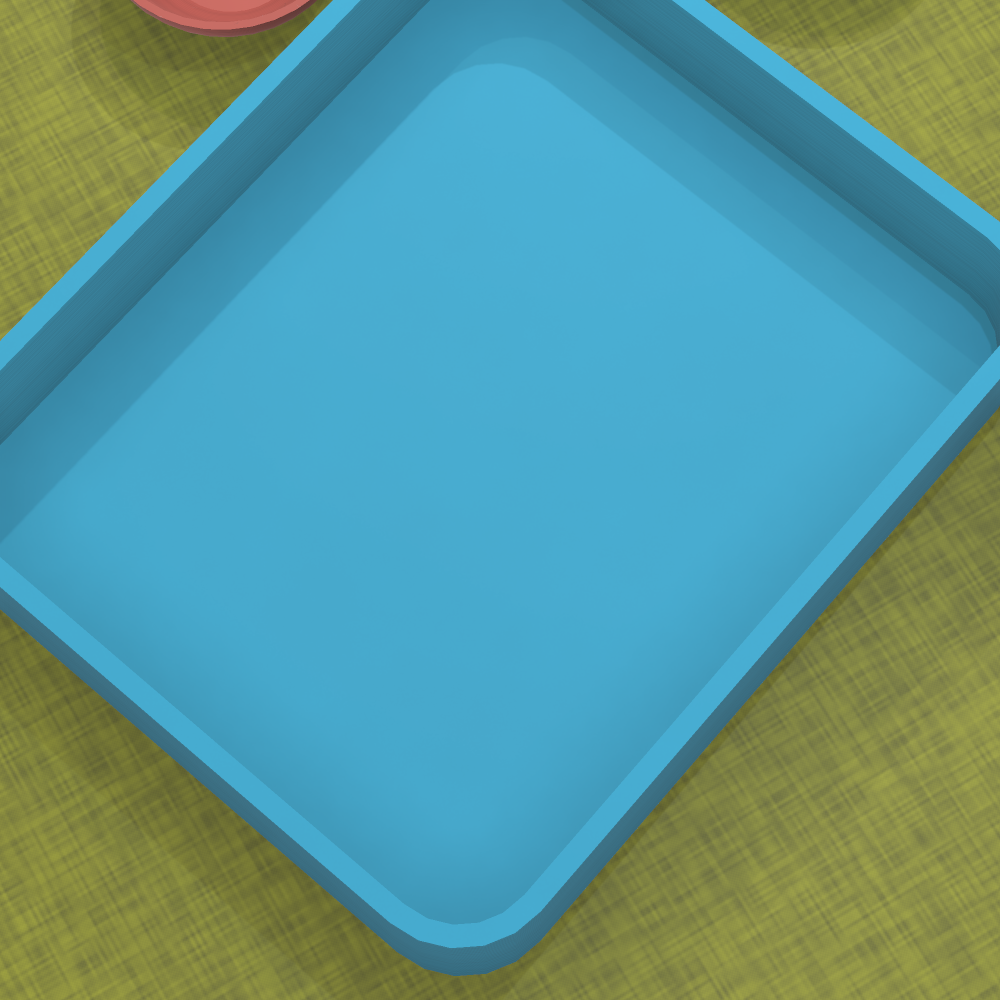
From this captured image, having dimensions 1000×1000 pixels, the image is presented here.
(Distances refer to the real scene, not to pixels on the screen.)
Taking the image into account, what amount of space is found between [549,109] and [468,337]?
0.305 feet

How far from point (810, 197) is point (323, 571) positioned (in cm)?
22.1

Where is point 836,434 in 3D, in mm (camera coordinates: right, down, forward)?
(117, -23, 1043)

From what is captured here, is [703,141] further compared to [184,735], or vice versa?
[703,141]

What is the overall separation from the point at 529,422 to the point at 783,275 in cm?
10.5

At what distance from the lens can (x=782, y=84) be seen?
3.387 feet

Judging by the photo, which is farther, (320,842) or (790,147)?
(790,147)

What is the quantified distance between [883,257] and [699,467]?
0.338 ft

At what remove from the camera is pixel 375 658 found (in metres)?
1.02

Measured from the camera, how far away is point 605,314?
1.06m

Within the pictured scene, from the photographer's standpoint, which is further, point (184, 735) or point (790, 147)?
point (790, 147)

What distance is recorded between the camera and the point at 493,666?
101.7 centimetres

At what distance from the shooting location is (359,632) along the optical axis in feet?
3.35

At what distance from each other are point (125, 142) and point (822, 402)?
0.27 m

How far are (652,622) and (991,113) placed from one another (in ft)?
0.75

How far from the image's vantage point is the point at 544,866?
0.99 m

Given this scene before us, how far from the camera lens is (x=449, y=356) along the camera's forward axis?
3.456 ft

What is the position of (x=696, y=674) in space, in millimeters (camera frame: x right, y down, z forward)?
(66, 59, 1016)

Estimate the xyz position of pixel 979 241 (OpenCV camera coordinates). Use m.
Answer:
(0.163, -0.088, 1.019)

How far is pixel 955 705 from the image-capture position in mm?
1015

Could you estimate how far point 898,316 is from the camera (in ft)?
3.47
